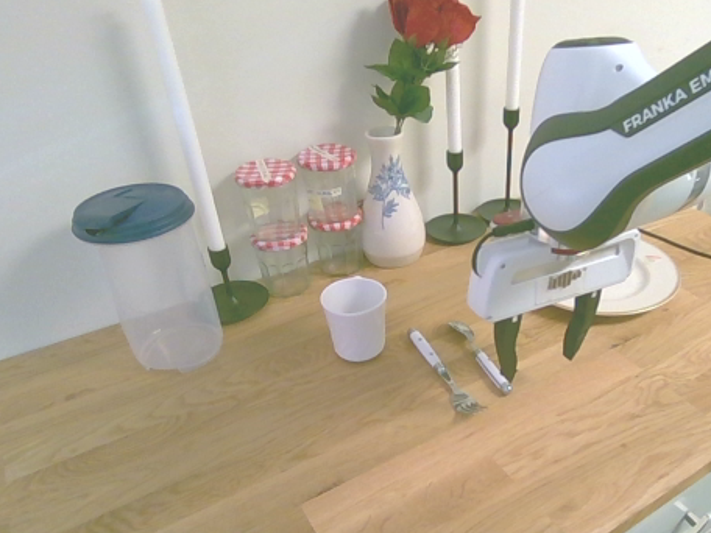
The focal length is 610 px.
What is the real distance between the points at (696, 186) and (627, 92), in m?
0.10
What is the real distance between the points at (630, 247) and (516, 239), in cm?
14.1
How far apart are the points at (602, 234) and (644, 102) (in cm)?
9.2
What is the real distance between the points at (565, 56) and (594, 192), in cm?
15.6
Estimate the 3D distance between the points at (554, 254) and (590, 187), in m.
0.18
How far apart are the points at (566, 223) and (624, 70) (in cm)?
14.9
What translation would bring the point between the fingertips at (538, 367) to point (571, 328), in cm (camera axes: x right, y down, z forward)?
3.7, -4.5, -0.6
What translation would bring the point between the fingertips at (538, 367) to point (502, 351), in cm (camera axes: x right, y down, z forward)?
-4.6, -2.0, -4.3
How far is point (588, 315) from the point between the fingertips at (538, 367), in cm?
8.2
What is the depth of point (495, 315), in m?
0.60
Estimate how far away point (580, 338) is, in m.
0.70
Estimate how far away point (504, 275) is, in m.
0.58
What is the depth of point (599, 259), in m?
0.64
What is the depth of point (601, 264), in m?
0.64
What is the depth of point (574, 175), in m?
0.42
